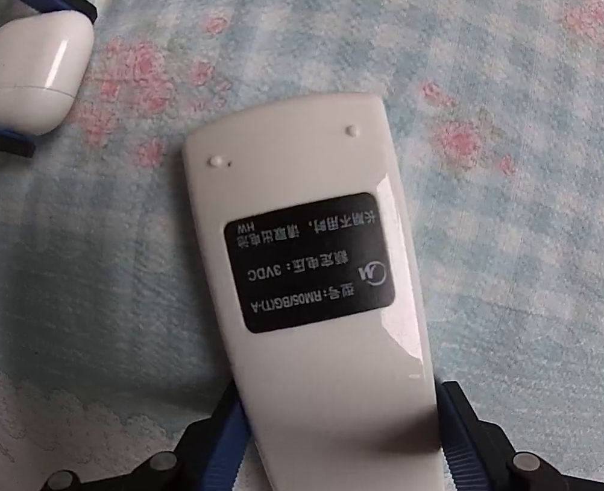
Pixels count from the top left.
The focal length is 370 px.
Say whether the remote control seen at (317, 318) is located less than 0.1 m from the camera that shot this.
Yep
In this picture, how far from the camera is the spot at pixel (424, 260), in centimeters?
9.7 cm
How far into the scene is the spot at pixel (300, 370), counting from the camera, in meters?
0.087 m
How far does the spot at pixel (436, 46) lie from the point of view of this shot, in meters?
0.090 m
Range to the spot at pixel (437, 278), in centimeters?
9.8 cm
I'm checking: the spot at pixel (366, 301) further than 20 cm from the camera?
Nope
